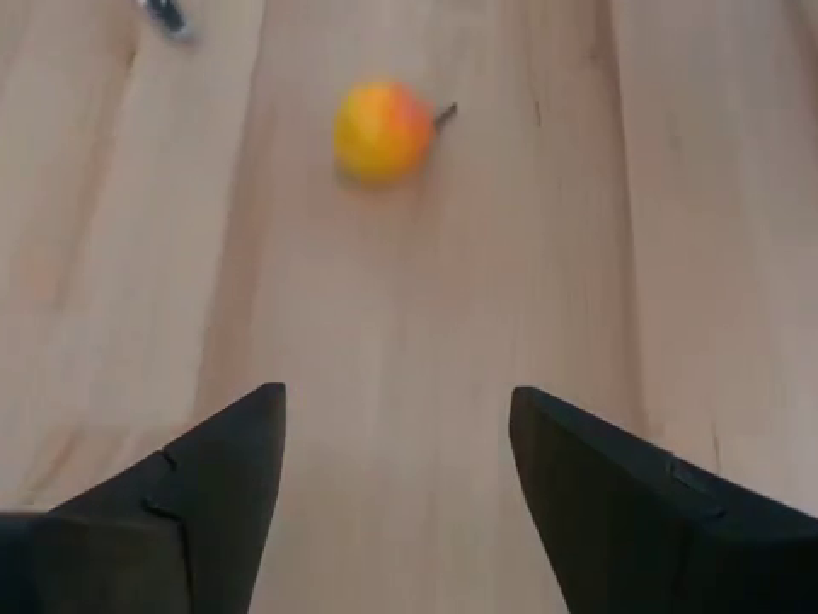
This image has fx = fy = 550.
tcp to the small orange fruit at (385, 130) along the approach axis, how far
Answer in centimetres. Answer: 8.7
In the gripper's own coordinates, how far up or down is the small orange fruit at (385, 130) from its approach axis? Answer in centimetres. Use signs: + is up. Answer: 4.7
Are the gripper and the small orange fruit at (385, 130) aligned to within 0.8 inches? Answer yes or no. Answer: No
